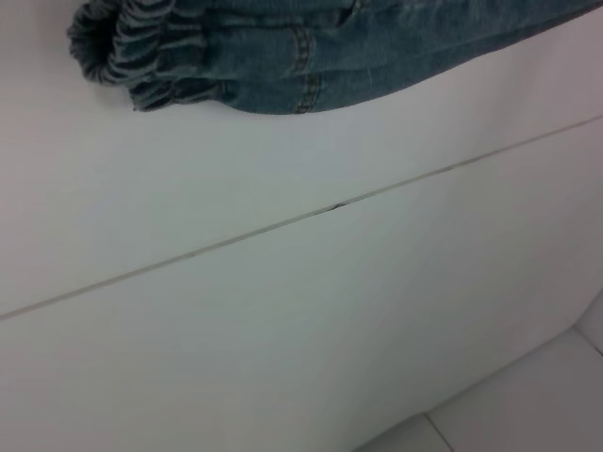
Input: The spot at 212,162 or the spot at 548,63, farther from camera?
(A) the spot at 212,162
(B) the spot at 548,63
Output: (B)
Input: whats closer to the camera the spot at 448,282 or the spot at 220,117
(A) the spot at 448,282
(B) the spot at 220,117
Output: (B)
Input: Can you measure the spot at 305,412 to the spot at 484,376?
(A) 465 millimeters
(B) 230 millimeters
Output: (A)
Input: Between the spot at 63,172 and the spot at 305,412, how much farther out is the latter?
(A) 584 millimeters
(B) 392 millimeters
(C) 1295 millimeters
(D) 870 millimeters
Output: (B)
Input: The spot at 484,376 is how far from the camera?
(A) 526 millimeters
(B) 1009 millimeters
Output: (B)
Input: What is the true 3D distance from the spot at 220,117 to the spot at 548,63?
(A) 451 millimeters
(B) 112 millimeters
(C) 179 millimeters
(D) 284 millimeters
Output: (D)
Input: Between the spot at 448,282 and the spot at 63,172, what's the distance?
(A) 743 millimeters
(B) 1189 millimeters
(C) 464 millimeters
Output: (C)
